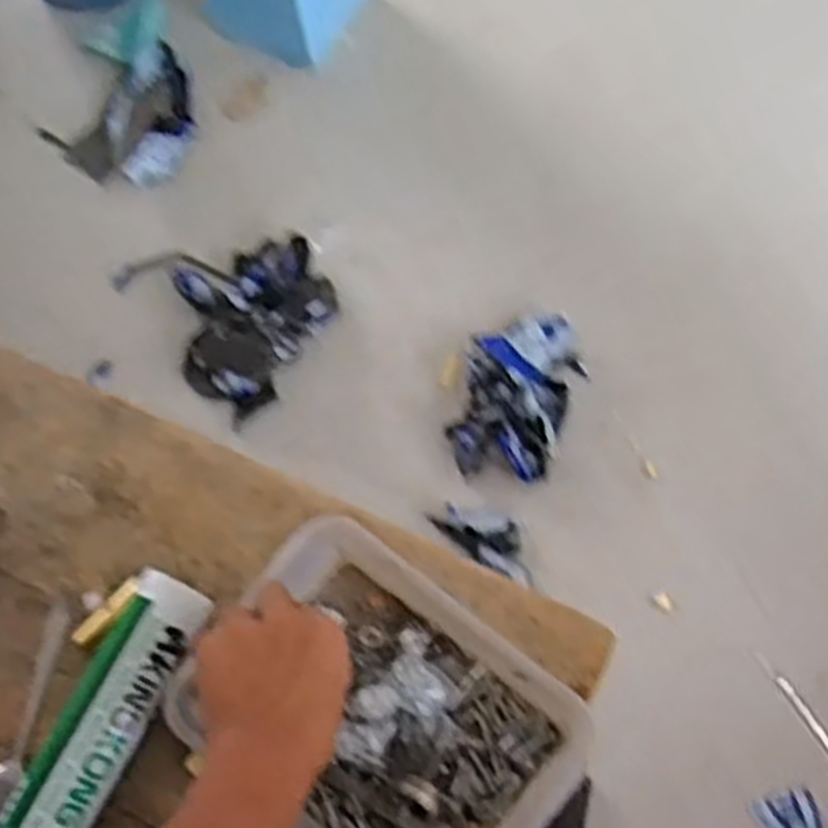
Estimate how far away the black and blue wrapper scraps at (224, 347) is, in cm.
152.2
